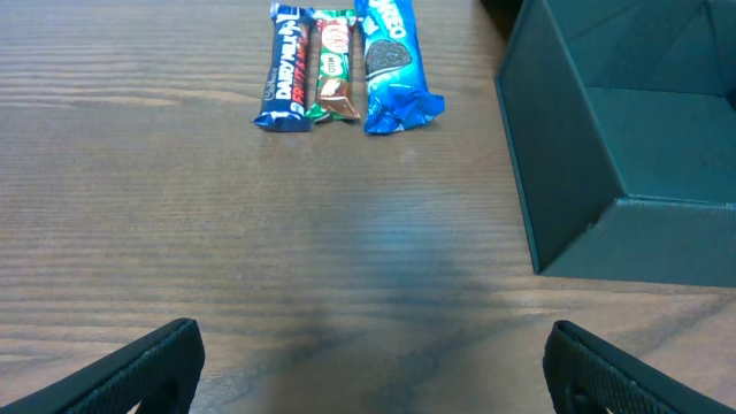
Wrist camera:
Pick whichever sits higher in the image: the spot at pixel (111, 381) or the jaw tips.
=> the jaw tips
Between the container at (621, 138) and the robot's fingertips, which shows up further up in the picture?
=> the container at (621, 138)
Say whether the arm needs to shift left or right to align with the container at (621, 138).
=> right
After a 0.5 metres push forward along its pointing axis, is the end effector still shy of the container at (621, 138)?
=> no
